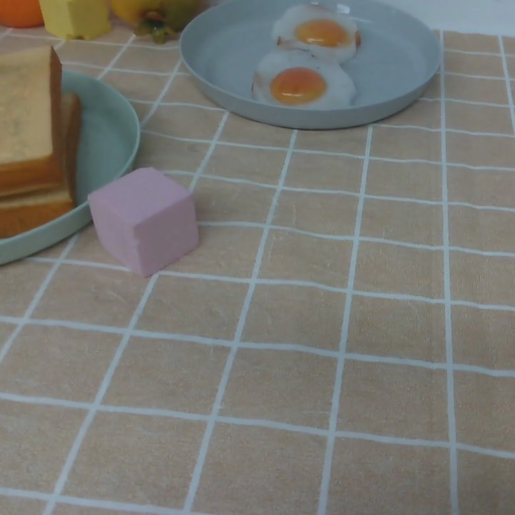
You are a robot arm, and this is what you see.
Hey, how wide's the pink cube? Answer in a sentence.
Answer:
I'd say 5.2 centimetres.
